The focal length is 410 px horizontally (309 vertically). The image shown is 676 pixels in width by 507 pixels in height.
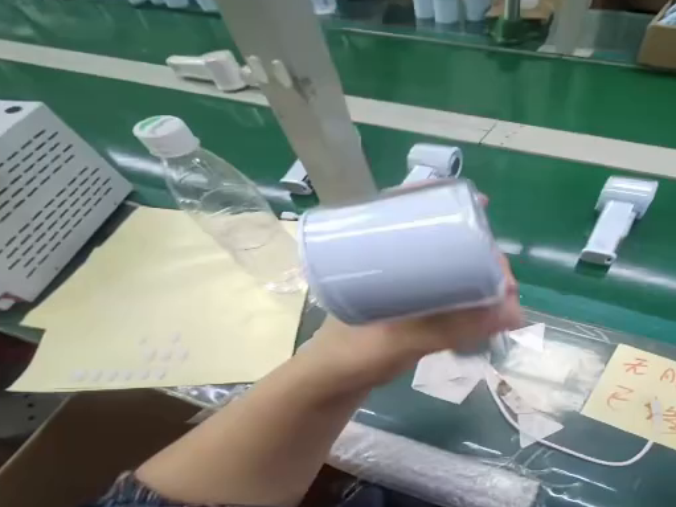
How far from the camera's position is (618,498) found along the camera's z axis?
236 millimetres

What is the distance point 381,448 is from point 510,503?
0.410 ft

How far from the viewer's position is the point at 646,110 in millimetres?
966

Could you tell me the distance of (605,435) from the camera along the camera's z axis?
0.903 ft

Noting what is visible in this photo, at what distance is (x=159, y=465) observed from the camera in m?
0.258

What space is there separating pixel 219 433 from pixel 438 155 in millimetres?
498

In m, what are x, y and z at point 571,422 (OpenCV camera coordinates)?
(0.196, 0.189, 0.292)

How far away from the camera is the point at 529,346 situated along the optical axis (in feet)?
1.183

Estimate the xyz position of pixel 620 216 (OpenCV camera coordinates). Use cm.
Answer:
(32.2, -6.7, 44.0)

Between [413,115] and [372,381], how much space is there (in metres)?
0.619

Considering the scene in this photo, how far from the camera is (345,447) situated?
13.43 inches

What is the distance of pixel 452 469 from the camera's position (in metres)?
0.292

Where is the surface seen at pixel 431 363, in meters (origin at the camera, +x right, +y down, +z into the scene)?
(0.084, 0.136, 0.377)

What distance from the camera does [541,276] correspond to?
436 millimetres

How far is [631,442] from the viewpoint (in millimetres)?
264
